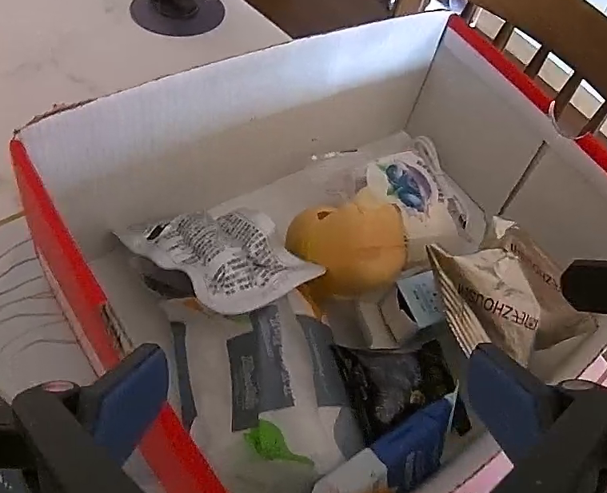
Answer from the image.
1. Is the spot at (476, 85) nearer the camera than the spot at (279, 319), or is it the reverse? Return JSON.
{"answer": "spot at (279, 319)"}
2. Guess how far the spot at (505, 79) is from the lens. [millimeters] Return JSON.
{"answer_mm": 300}
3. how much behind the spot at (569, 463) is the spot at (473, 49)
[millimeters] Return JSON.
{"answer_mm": 244}
